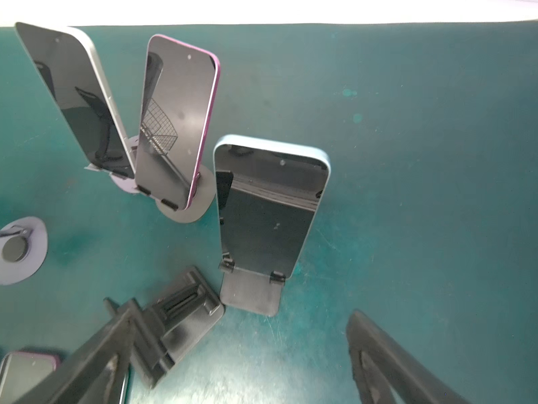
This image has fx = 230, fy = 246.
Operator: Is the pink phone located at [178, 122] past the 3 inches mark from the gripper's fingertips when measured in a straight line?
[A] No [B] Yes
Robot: B
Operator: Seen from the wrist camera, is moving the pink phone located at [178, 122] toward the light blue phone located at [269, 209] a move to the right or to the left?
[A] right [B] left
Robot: A
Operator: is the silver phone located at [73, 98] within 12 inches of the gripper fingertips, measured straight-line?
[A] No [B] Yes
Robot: B
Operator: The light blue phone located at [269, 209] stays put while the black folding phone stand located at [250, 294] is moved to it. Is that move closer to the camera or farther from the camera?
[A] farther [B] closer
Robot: B
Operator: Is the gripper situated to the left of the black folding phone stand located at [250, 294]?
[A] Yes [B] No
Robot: A
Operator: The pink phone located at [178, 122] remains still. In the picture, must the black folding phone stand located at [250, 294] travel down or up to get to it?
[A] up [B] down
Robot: A
